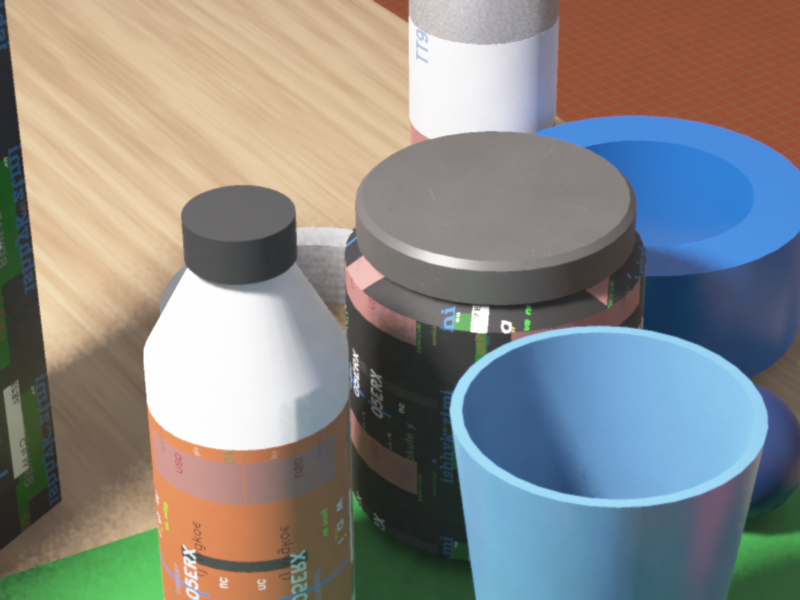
I'm wondering how far the jar at (466, 291) is from the bottle at (250, 413).
7.8 cm
From where this photo was taken, how far away is the spot at pixel (259, 13)?
102.2 cm
Report the depth value at the spot at pixel (669, 420).
59.3 cm
how far away is the spot at pixel (49, 409) from the camera in this shot
68.4 cm
Estimate how far from the lens the spot at pixel (166, 462) is.
59.6 cm
Which is farther out, the spot at pixel (321, 201) or the bottle at (250, 413)?
The spot at pixel (321, 201)
please estimate depth for the jar at (466, 291)
61.8 cm
